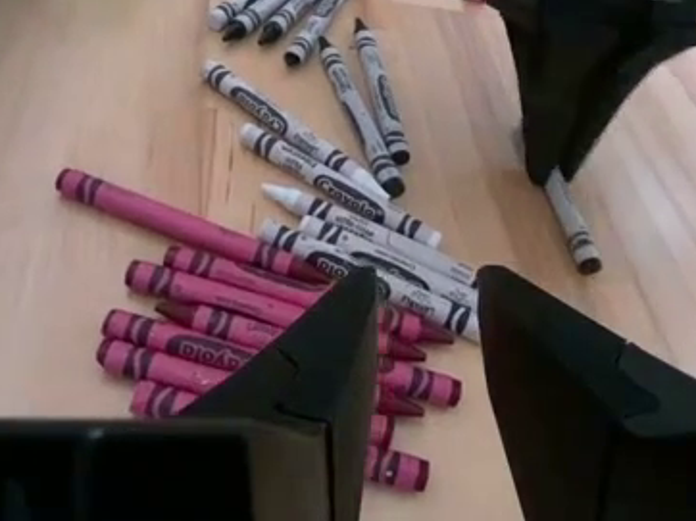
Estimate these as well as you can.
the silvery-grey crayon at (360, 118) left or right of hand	Left
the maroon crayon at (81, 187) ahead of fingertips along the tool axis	8.6 centimetres
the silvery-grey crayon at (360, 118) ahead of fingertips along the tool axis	14.6 centimetres
